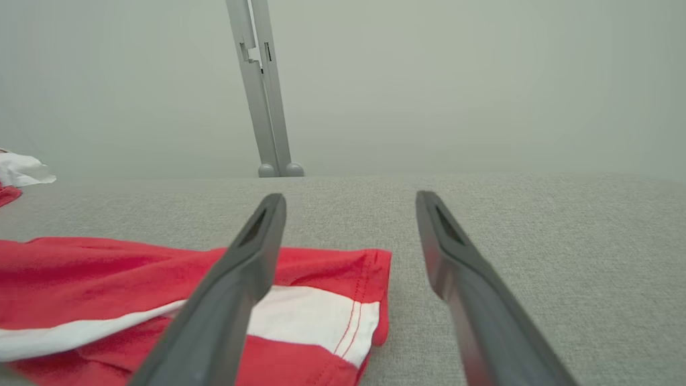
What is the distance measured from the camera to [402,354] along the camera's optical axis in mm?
215

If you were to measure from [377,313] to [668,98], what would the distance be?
0.762 meters

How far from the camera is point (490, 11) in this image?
1.834 ft

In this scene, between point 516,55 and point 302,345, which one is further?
point 516,55

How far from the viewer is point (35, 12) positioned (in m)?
0.626

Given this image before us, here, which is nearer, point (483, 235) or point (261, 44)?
point (483, 235)

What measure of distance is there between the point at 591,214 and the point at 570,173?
0.105m

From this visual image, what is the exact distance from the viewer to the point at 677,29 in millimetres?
543

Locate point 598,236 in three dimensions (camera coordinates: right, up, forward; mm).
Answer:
(233, -39, 301)

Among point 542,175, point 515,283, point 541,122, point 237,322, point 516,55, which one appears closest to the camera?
point 237,322

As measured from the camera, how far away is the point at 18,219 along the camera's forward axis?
383 millimetres

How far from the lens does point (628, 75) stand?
0.590 meters

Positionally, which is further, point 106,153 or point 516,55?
point 106,153

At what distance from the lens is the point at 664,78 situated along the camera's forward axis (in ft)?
1.924

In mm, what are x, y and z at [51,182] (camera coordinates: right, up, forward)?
(-497, 17, 544)

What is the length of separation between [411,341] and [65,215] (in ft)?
1.360

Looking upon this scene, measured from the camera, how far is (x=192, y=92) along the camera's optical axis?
0.690m

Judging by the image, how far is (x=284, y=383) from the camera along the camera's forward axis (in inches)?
6.40

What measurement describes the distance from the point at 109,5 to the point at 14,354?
0.677 meters

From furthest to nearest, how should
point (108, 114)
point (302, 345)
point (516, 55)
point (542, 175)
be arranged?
point (108, 114)
point (516, 55)
point (542, 175)
point (302, 345)

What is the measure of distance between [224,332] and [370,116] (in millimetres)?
645

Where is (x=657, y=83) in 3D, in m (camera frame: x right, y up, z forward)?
(0.587, 0.204, 0.591)

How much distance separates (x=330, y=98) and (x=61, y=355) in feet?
1.870
